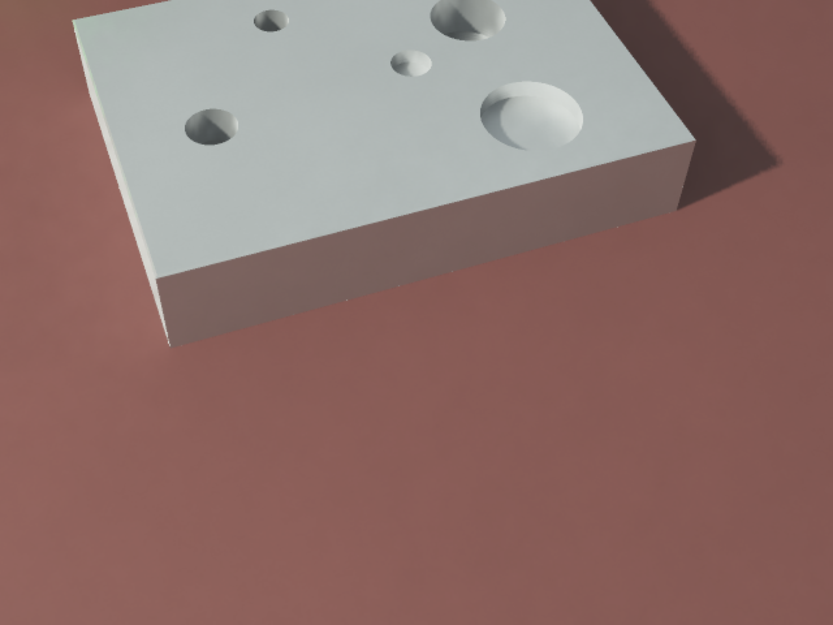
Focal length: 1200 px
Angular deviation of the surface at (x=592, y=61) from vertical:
90 deg
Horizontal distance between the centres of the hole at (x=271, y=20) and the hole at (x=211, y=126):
4.2 centimeters
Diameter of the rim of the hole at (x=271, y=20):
0.9 centimeters
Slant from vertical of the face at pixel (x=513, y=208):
0 deg
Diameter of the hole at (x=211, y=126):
1.3 centimeters
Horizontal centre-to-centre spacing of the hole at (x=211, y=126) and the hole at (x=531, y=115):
7.7 centimeters
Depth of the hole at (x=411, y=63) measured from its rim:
0.4 centimeters
